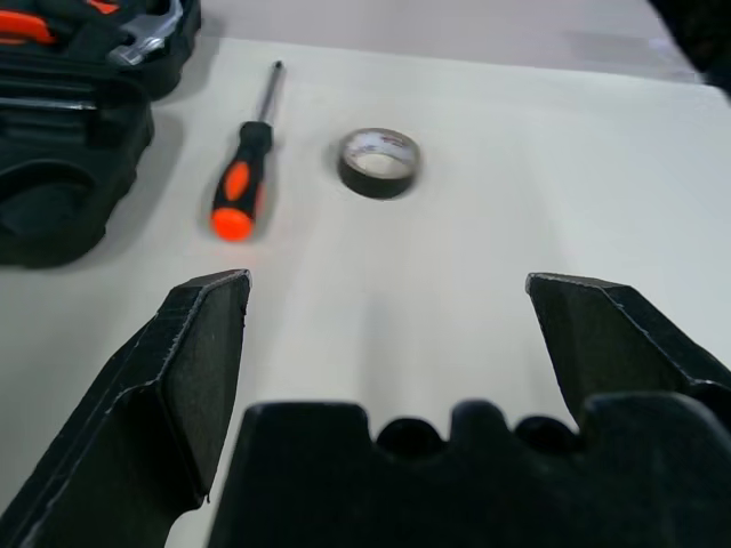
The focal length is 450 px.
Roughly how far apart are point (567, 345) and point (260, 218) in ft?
0.690

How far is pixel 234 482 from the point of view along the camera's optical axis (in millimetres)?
48

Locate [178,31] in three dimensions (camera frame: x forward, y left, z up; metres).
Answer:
(0.339, 0.139, 0.179)

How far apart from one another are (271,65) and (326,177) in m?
0.134

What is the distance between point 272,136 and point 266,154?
1.7 centimetres

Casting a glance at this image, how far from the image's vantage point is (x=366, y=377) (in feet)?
0.707

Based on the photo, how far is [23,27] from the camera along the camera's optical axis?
323mm

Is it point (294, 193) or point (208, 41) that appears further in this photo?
point (208, 41)

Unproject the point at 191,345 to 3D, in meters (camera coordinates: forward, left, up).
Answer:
(0.067, 0.025, -0.011)

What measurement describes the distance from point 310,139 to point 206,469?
271 millimetres

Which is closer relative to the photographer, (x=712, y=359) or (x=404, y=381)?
(x=712, y=359)

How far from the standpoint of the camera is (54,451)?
0.171 ft

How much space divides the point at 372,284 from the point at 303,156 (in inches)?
4.27

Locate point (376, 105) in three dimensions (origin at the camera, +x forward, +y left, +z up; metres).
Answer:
(0.342, -0.011, 0.123)

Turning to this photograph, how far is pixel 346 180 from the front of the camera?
0.286 meters

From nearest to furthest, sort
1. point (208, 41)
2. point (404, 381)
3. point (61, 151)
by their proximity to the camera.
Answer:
point (404, 381) → point (61, 151) → point (208, 41)

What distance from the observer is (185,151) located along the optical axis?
296 millimetres

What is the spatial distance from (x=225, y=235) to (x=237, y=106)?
126mm

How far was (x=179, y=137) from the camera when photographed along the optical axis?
0.304 m

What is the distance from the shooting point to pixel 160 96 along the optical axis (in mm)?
328

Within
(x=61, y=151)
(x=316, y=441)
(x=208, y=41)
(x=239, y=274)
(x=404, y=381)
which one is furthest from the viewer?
(x=208, y=41)

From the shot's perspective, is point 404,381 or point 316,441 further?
point 404,381

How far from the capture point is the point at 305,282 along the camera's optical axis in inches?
9.62
